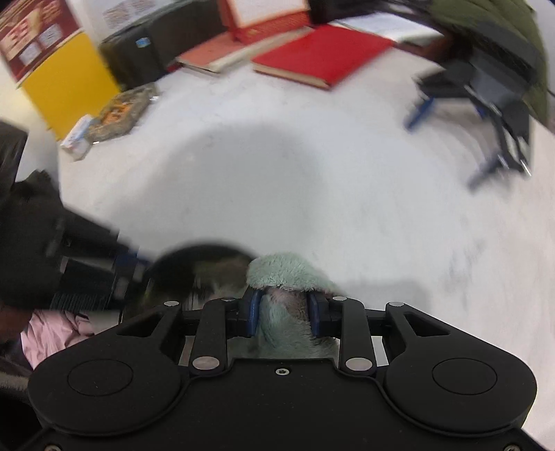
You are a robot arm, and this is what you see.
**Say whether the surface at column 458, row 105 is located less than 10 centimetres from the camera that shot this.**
no

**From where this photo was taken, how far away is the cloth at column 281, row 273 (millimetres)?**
119 millimetres

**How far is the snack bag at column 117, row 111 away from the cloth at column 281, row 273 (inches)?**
20.3 inches

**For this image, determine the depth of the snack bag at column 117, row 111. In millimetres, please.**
417 millimetres

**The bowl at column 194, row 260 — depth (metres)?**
0.163 metres

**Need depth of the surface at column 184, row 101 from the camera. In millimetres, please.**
414 millimetres

